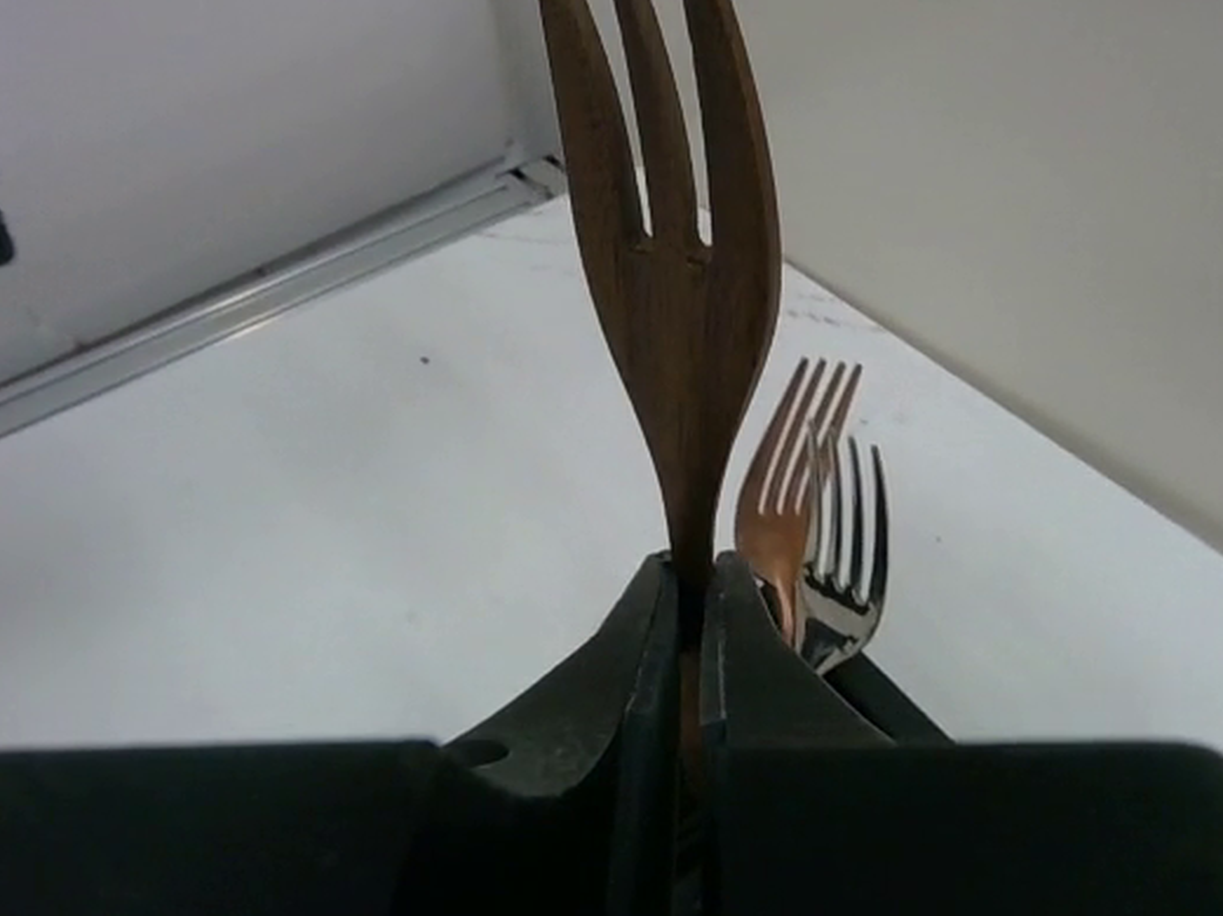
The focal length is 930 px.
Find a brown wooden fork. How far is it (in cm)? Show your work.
Position in the image: (658, 238)
Edges: (612, 348), (776, 322)
Apparent size = √((776 - 612)² + (348 - 322)²) = 166 px
Actual size ≈ 2.2 cm
Depth = focal length · actual size / apparent size = 930 · 2.2 / 166 = 12.3 cm
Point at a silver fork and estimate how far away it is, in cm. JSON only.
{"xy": [853, 555], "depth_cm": 23.1}
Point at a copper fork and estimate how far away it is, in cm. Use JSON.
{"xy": [789, 485], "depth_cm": 24.5}
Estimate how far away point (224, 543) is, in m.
0.437
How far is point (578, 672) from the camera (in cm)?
9.5
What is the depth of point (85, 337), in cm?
61.3
